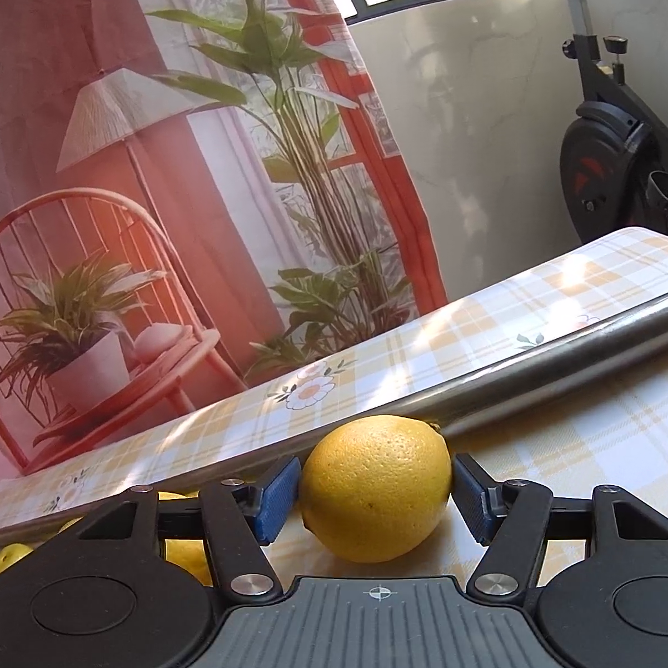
Prompt: The yellow lemon — how wide is it in reality? A rough figure will do.
Response: Roughly 46 mm

Prompt: Please tell me whether the yellow lemon or the steel pole is farther from the camera.
Response: The steel pole

Prompt: What's the length of the vector from the steel pole at pixel [561, 367] to the yellow lemon at pixel [378, 489]? A rough figure will do.
Response: Roughly 113 mm

